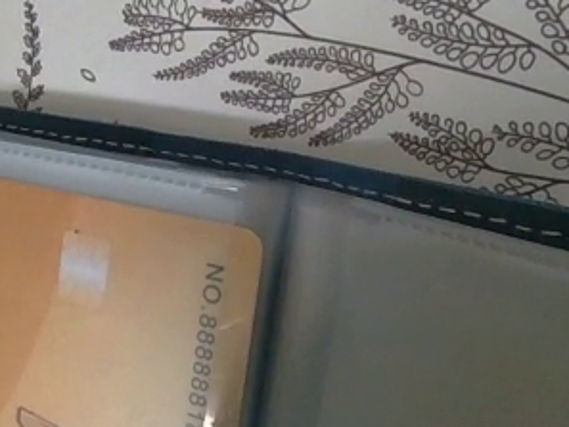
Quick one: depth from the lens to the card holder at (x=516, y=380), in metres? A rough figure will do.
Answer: 0.10 metres.
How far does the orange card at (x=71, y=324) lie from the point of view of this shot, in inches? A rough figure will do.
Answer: 4 inches.
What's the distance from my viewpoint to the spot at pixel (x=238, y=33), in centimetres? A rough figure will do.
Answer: 11 centimetres.
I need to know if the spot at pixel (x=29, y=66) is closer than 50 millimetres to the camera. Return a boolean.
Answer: False
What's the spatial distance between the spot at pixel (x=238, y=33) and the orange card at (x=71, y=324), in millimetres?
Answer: 51 millimetres.
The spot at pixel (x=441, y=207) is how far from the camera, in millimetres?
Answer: 102 millimetres.
